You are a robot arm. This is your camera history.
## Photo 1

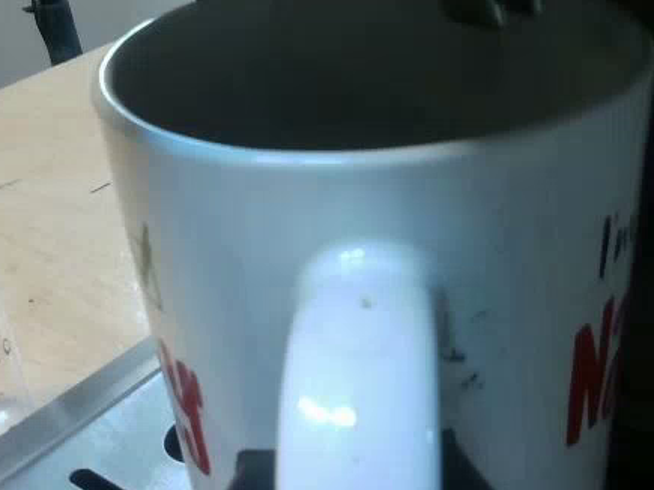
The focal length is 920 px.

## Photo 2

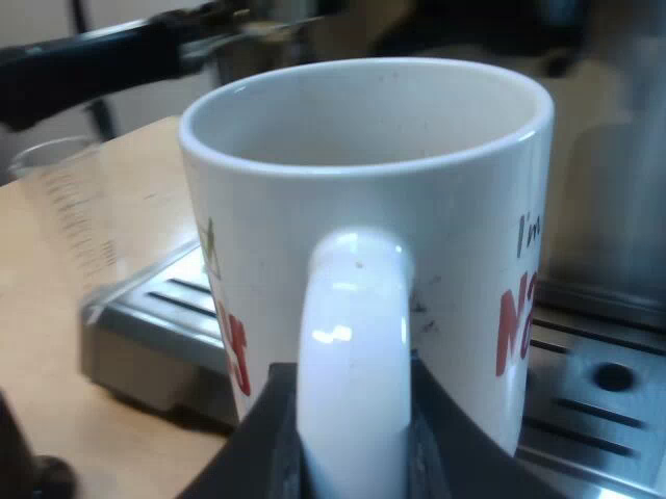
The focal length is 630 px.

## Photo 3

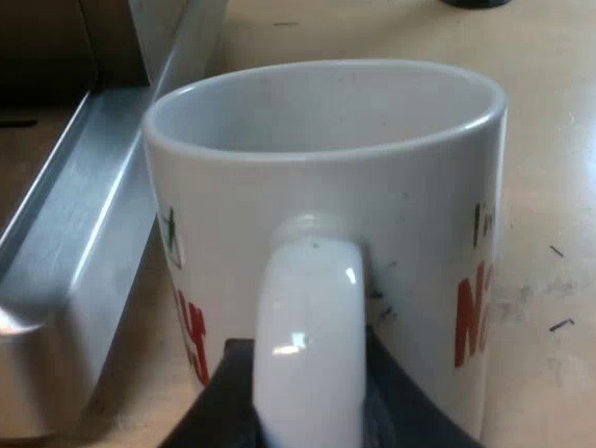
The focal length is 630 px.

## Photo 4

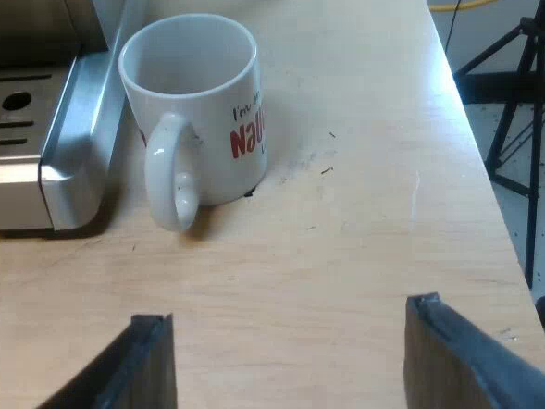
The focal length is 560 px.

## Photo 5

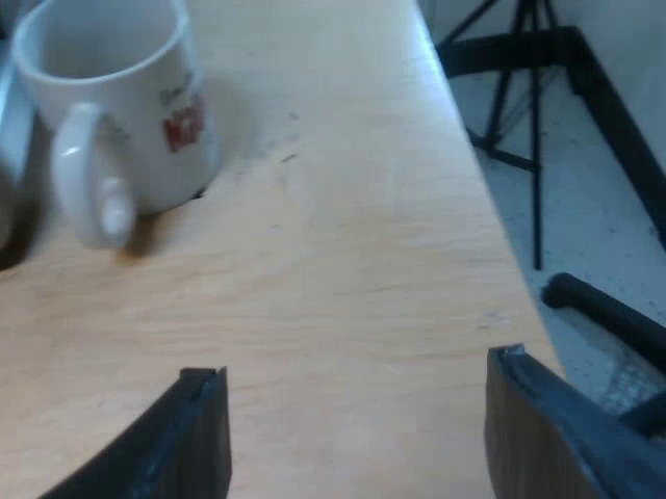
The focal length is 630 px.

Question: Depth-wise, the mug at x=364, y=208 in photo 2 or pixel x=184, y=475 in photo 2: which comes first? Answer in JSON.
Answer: {"result": "mug at x=364, y=208 in photo 2"}

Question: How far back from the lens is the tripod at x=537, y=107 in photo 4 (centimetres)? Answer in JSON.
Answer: {"result_cm": 116.7}

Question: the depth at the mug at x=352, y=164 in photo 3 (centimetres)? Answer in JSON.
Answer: {"result_cm": 12.6}

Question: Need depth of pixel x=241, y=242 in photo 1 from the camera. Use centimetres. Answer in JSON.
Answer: {"result_cm": 12.4}

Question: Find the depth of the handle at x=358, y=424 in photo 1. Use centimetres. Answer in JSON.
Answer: {"result_cm": 9.2}

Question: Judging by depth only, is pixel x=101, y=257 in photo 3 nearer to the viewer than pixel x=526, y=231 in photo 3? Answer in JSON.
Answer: {"result": true}

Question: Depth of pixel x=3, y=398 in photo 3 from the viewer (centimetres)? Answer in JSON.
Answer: {"result_cm": 17.5}

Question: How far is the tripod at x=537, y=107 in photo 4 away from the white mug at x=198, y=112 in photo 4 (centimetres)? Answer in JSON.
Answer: {"result_cm": 104.0}

